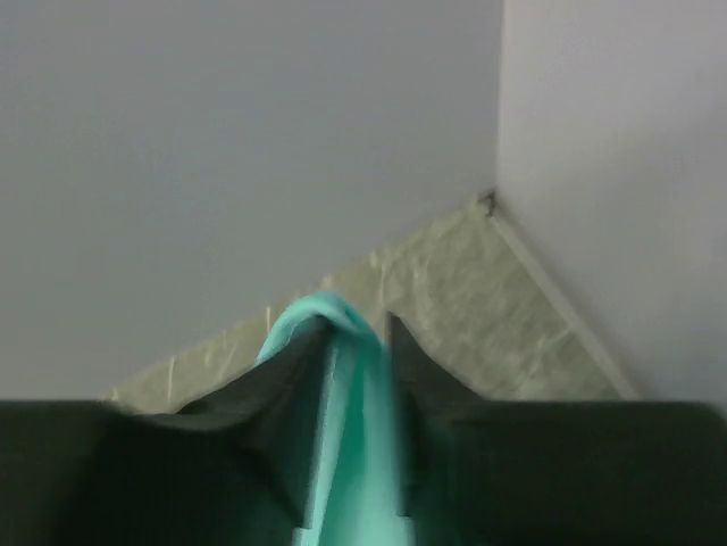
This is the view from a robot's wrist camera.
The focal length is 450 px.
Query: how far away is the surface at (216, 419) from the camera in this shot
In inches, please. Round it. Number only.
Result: 3
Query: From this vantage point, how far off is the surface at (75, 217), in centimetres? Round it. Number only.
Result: 39
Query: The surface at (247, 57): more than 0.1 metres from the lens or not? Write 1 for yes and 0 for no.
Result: 1
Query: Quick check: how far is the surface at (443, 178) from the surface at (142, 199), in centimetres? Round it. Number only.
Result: 34
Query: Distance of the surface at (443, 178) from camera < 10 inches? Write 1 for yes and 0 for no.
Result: 0
